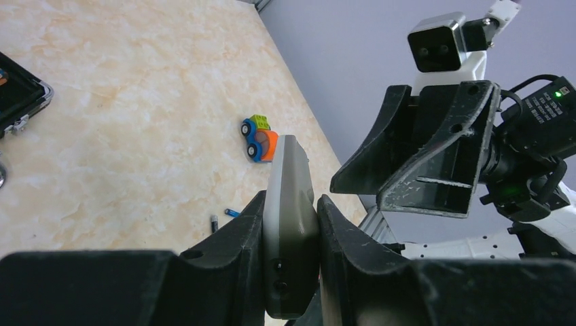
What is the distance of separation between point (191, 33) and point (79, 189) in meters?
0.404

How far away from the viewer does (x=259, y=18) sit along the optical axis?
858 mm

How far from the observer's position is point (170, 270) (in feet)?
0.121

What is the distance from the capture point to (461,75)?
24.3cm

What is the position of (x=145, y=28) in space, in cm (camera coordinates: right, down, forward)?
(-26.9, -24.4, 52.9)

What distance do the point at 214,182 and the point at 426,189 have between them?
1.243ft

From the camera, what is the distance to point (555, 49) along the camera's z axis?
0.606 metres

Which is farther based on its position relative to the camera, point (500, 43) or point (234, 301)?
point (500, 43)

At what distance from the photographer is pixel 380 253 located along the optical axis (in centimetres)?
7.5

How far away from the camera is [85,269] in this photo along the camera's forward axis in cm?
3.3

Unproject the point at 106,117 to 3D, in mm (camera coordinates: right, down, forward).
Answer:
(-265, -64, 415)

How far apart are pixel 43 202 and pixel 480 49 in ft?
1.517

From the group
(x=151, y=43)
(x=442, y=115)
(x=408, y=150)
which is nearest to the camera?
(x=442, y=115)

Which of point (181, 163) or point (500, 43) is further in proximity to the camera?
point (500, 43)

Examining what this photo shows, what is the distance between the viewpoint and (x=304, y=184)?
13.3cm

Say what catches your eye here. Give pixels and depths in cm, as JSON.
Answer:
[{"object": "orange-green-blue toy car", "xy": [259, 137], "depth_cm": 59.0}, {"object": "remote", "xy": [289, 184], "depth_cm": 12.2}]

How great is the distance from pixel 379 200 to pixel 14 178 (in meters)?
0.379

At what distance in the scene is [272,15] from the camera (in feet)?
3.017
